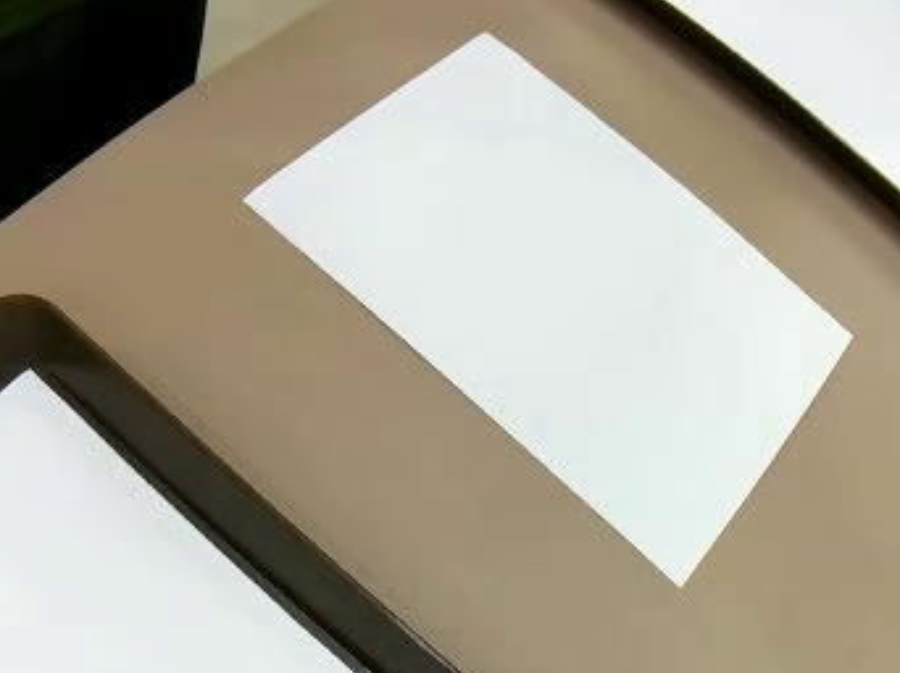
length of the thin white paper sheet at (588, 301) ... 29.3 cm.
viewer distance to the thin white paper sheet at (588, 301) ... 50.0 cm.
